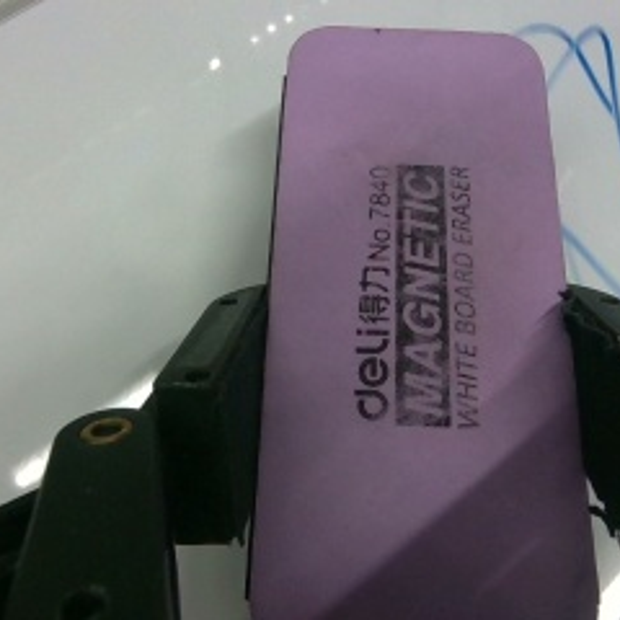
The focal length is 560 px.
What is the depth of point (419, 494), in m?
0.077
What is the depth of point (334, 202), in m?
0.088
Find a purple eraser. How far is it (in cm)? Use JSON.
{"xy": [422, 494], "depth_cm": 7.7}
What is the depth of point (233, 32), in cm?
14.8
